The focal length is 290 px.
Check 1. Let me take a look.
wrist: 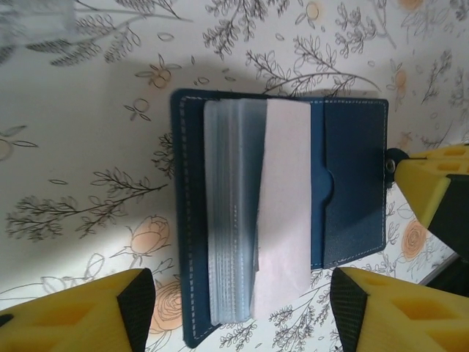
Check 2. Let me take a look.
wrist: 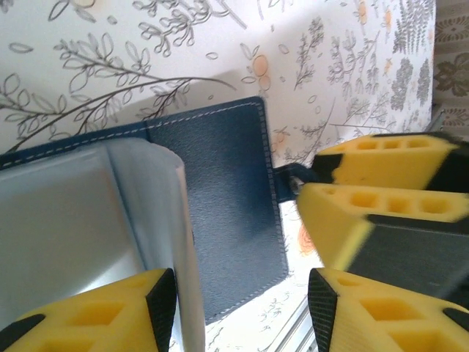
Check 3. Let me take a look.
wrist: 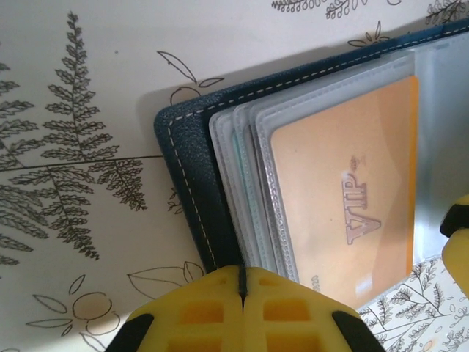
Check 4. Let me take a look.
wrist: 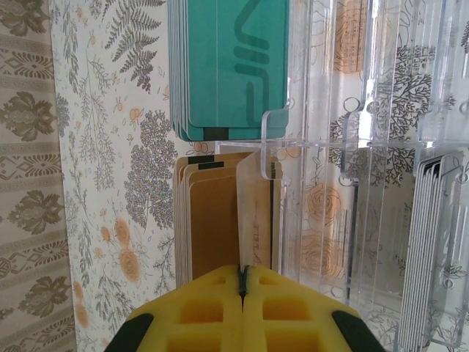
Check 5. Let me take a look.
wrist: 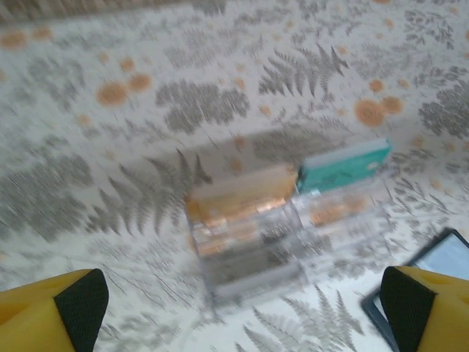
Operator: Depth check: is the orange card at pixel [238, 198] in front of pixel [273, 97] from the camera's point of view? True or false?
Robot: True.
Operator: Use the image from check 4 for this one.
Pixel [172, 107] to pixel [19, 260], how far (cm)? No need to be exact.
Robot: About 46 cm.
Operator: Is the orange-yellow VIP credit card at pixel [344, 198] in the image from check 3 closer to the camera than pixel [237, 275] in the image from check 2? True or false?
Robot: True.
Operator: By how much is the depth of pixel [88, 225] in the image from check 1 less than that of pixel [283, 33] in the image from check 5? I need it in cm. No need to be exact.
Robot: 35 cm.
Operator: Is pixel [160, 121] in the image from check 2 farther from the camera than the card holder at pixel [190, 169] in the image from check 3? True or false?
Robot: True.
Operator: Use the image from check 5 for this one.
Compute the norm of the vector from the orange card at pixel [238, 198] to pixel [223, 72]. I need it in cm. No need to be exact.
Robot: About 25 cm.
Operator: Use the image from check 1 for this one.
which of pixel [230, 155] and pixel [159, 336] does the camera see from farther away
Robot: Pixel [159, 336].
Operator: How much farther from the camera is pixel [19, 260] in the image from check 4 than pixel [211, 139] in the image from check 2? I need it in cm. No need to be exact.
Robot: 29 cm.
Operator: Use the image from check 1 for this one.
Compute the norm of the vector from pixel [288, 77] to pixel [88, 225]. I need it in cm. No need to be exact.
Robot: About 12 cm.
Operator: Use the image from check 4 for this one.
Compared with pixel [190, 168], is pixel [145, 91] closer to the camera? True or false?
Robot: False.
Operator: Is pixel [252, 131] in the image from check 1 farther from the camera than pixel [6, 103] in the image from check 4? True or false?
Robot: False.
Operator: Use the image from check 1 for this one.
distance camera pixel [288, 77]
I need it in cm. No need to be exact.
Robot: About 15 cm.
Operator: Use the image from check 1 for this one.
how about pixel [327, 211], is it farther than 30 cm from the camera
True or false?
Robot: False.
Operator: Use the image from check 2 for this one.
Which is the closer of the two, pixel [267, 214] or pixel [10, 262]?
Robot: Pixel [10, 262].
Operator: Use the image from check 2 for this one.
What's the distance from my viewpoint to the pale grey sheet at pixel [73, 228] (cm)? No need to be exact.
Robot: About 10 cm.
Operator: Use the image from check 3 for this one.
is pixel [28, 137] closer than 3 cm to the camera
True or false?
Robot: False.
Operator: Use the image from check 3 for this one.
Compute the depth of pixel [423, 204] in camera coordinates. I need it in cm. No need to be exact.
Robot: About 12 cm.
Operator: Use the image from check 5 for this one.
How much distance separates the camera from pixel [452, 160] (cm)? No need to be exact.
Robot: About 39 cm.
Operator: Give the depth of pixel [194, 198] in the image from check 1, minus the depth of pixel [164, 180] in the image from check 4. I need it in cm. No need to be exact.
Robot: -18 cm.
